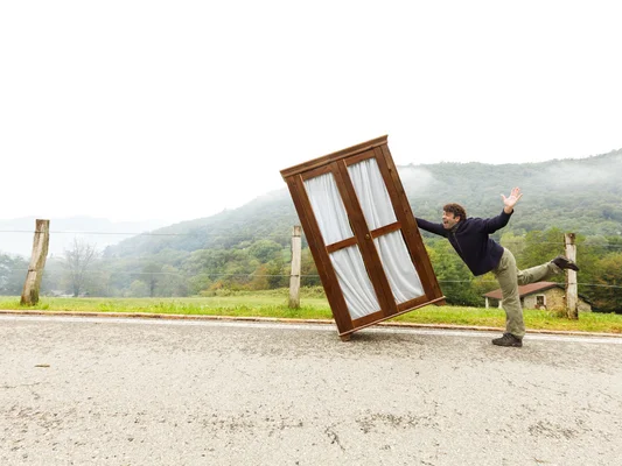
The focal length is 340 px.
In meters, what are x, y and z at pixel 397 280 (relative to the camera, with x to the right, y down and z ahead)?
(1.04, 0.57, 4.06)

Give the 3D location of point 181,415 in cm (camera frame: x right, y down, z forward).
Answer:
(-83, 118, 225)

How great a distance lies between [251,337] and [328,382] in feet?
5.21

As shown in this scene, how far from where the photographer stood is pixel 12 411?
7.57 feet

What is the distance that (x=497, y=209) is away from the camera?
75681 mm

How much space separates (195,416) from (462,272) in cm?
5531

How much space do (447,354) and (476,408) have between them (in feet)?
3.78

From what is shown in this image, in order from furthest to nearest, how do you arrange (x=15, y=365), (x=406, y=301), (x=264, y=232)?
(x=264, y=232)
(x=406, y=301)
(x=15, y=365)

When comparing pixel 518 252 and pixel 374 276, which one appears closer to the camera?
pixel 374 276

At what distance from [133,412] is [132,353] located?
1.33m

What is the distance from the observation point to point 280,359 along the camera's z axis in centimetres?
330

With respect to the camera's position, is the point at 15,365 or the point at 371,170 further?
the point at 371,170

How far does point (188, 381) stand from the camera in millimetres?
2769

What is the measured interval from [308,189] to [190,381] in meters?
2.47

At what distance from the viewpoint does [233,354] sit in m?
3.43

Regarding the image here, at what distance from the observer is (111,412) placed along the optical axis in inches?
89.8

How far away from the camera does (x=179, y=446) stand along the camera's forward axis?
191 centimetres

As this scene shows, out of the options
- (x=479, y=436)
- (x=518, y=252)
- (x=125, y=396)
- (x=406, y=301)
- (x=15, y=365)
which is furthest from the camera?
(x=518, y=252)

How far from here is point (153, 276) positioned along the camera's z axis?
75062mm

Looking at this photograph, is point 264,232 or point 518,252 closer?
point 518,252

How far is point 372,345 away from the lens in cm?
379

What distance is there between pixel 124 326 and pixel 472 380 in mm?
4166

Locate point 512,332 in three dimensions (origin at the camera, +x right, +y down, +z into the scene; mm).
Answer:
(2313, 1141, 3845)
